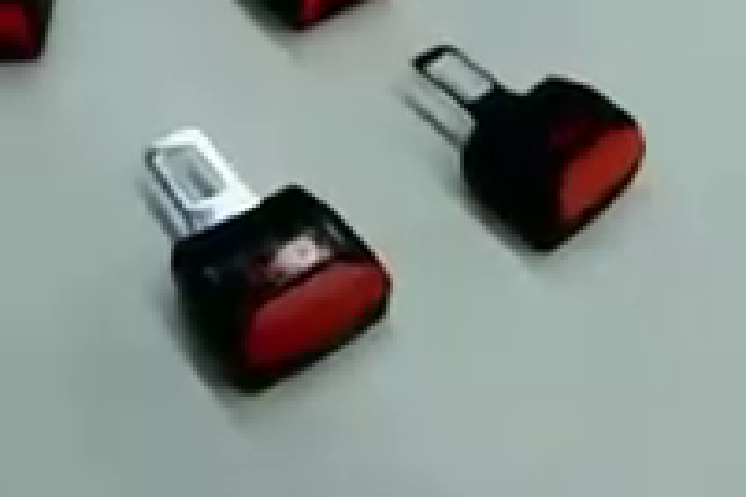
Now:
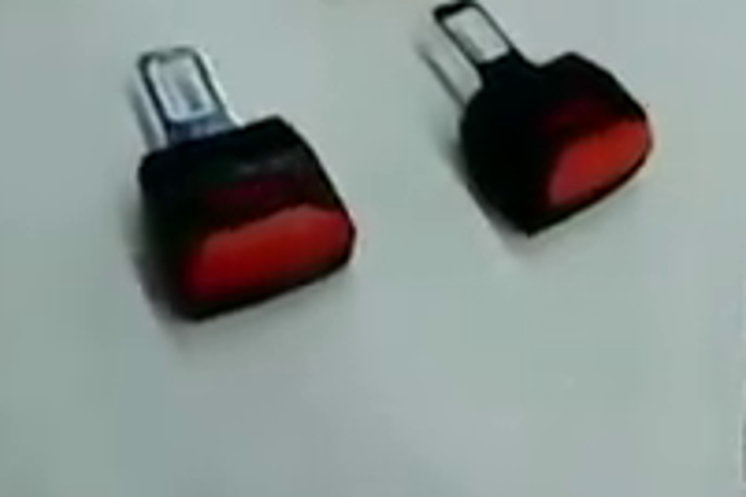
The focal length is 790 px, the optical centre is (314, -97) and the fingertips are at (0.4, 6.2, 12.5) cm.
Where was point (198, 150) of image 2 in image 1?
[226, 230]
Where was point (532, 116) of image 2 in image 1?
[529, 143]
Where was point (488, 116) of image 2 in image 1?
[486, 151]
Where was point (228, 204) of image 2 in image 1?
[267, 275]
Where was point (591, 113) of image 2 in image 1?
[583, 129]
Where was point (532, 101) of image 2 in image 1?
[526, 130]
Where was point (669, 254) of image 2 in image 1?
[682, 247]
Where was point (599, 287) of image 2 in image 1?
[621, 291]
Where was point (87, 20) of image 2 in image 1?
[81, 124]
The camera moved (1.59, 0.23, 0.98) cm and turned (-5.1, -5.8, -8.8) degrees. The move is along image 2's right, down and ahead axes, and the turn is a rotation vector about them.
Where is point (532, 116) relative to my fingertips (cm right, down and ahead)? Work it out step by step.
Same point in image 1: (529, 143)
Lens distortion: large, but it has little effect on this depth
Without the rotation = (529, 143) rotated by (5.1, 5.8, 8.8) degrees = (576, 110)
Parallax in x = 576 - 532 = 44 px
Pixels from centre = 576 - 314 = 262 px
Depth = (focal length * move right - pixels from centre * move ahead) / parallax = (790 * 1.59 - 262 * 0.98) / 44 = (1256.1 - 256.76) / 44 = 999.34 / 44 = 22.7 cm
Right of the camera: about 6.6 cm
Down from the camera: about 6.5 cm
From the fingertips = (right, down, depth) - fingertips = (6.6, 6.5, 22.7) - (0.4, 6.2, 12.5) = (6.2, 0.3, 10.2) cm
Is that point where the fingertips would close? no
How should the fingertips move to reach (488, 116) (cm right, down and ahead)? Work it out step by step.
Same point in image 1: (486, 151)
Lens distortion: large, but it has little effect on this depth
Without the rotation = (486, 151) rotated by (5.1, 5.8, 8.8) degrees = (531, 110)
Parallax in x = 531 - 488 = 43 px
Pixels from centre = 531 - 314 = 217 px
Depth = (focal length * move right - pixels from centre * move ahead) / parallax = (790 * 1.59 - 217 * 0.98) / 43 = (1256.1 - 212.66) / 43 = 1043.44 / 43 = 24.3 cm
Right of the camera: about 5.6 cm
Down from the camera: about 6.9 cm
From the fingertips = (right, down, depth) - fingertips = (5.6, 6.9, 24.3) - (0.4, 6.2, 12.5) = (5.2, 0.7, 11.8) cm
Is that point where the fingertips would close? no
